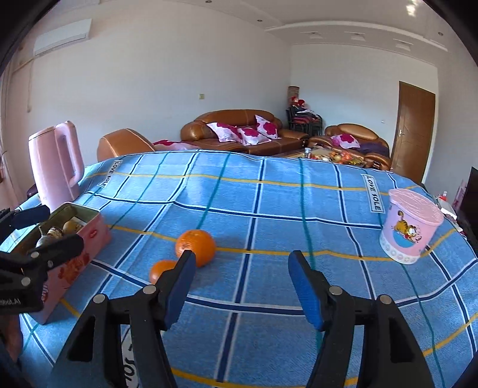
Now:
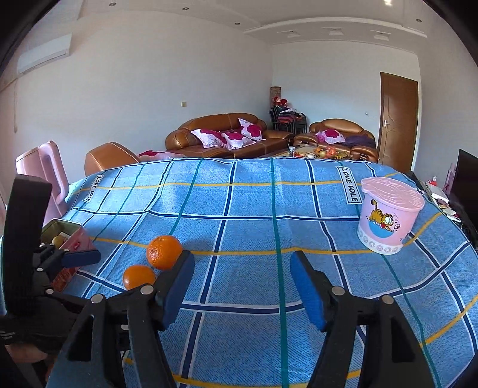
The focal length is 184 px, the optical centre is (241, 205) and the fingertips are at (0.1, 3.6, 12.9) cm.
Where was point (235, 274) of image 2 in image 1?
[270, 274]
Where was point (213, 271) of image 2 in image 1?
[247, 270]
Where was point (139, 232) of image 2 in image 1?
[163, 224]
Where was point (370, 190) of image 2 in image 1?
[398, 202]
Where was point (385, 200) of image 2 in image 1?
[411, 212]
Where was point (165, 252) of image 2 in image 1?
[198, 248]
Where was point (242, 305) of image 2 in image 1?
[279, 306]
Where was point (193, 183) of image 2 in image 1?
[221, 176]
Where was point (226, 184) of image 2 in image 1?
[256, 181]
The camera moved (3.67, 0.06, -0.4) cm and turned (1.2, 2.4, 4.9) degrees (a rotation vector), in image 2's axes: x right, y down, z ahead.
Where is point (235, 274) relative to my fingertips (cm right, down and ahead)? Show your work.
Match in image 1: (270, 274)
Lens distortion: too large to triangulate
Depth: about 19.2 cm
Right of the camera: about -0.6 cm
Down from the camera: about 7.6 cm
From the fingertips = (right, down, depth) - fingertips = (-0.6, 7.6, 19.2) - (0.1, 3.6, 12.9) = (-0.7, 4.0, 6.3) cm
If I closed now, would that point be between the fingertips? no
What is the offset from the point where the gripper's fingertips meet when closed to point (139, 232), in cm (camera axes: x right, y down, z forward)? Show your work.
Match in image 1: (163, 224)
Lens distortion: too large to triangulate
Depth: about 26.0 cm
Right of the camera: about -16.4 cm
Down from the camera: about 4.3 cm
From the fingertips = (right, down, depth) - fingertips = (-16.4, 4.3, 26.0) - (0.1, 3.6, 12.9) = (-16.5, 0.7, 13.1) cm
If I closed now, would that point be between the fingertips? no
